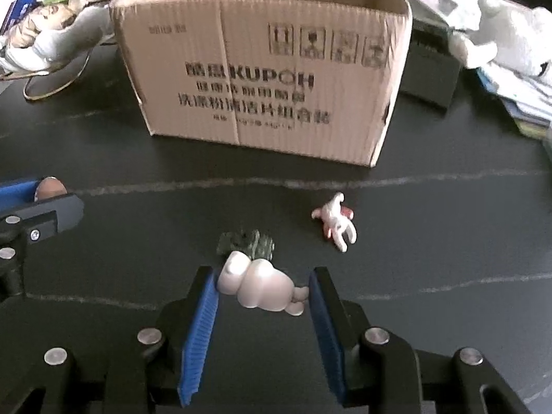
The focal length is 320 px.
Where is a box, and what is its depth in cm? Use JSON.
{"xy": [281, 53], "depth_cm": 21.2}
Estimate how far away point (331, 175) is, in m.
0.28
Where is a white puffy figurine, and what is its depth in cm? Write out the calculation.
Location: (258, 286)
Opposite edges: (256, 307), (270, 263)
Span in pixels = sqrt((270 - 256)^2 + (307 - 263)^2) = 46 px
Physical span: about 1.7 cm
Distance = focal length * physical span / span in pixels = 320 * 1.7 / 46 = 11.8 cm
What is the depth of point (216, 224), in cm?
25.8
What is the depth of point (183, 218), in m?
0.26
